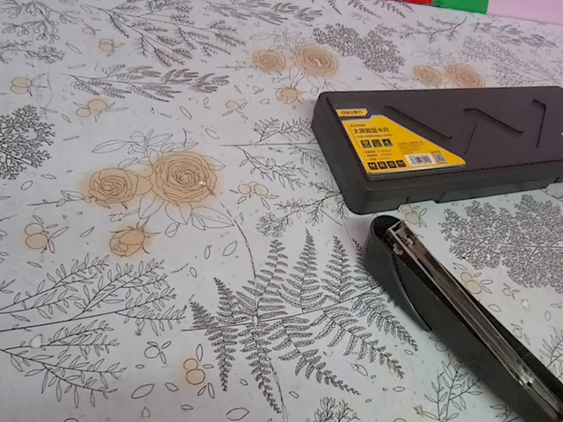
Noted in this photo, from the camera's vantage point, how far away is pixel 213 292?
25.6 centimetres

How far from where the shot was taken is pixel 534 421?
0.716 feet

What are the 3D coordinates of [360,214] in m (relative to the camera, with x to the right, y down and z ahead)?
(0.054, 0.004, 0.312)

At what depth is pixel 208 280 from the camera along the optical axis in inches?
10.25

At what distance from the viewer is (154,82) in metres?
0.355

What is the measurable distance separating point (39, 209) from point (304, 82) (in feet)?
0.707

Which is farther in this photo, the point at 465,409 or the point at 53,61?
the point at 53,61

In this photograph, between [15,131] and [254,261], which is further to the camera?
[15,131]

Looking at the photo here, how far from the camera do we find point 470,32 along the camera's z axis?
0.504m

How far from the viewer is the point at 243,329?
0.244m

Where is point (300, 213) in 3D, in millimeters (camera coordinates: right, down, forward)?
(13, 3, 303)

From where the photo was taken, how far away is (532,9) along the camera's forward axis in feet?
1.929

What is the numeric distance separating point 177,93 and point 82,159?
0.086 m

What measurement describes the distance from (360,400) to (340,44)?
1.010ft

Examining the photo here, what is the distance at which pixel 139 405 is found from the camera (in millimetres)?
212

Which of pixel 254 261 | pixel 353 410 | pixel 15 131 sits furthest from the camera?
pixel 15 131

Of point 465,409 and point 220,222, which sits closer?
point 465,409

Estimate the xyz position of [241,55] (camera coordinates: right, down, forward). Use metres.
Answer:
(-0.030, -0.113, 0.397)

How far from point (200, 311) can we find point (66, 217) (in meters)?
0.091

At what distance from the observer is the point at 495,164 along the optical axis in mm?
332

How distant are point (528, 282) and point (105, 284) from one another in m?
0.265

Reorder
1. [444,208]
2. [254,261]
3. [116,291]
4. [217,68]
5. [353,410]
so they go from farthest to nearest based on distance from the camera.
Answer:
[217,68] → [444,208] → [254,261] → [116,291] → [353,410]

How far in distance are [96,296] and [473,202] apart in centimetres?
26.1
